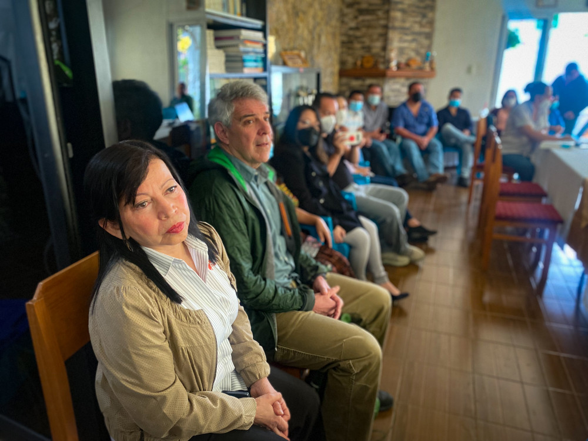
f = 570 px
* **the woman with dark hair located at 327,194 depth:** 127.0 inches
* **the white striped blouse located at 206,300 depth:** 71.7 inches
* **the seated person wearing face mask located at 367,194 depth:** 154.2 inches
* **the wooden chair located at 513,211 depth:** 137.0 inches
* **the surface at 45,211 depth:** 84.7 inches
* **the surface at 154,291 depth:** 68.1 inches
